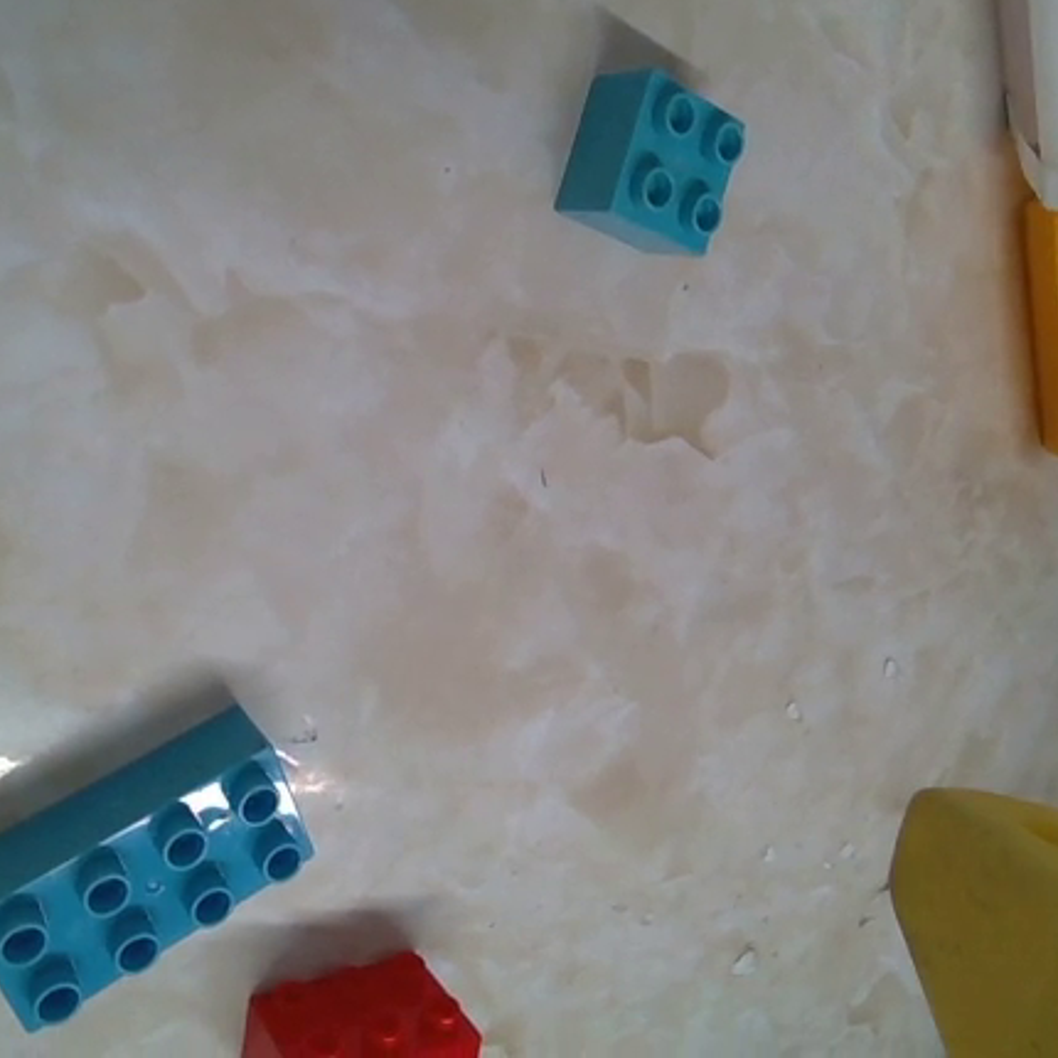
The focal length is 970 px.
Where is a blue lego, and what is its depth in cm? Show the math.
Location: (146, 855)
Edges: (90, 786), (175, 944)
Span in pixels = sqrt((175 - 90)^2 + (944 - 786)^2) = 179 px
Real span: about 3.6 cm
Depth = focal length * real span / span in pixels = 970 * 3.6 / 179 = 19.5 cm
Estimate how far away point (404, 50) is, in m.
0.194
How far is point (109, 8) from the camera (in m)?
0.165
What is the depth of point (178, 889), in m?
0.191
